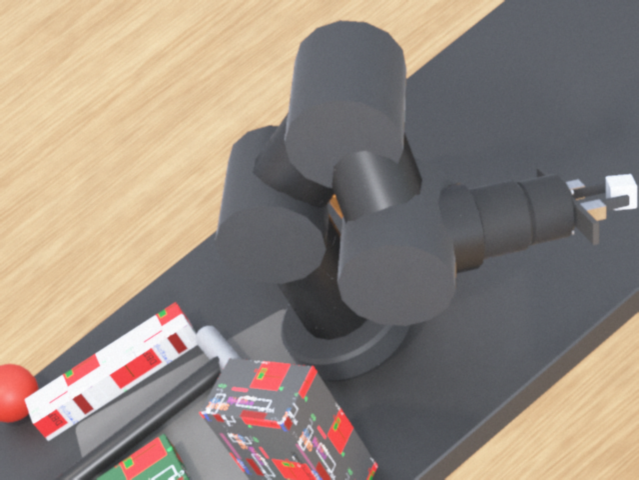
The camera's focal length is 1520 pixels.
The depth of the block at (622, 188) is 5 feet.
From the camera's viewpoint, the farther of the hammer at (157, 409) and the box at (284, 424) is the hammer.
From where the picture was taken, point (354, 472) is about 5 feet away.
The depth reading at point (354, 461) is 5 feet.
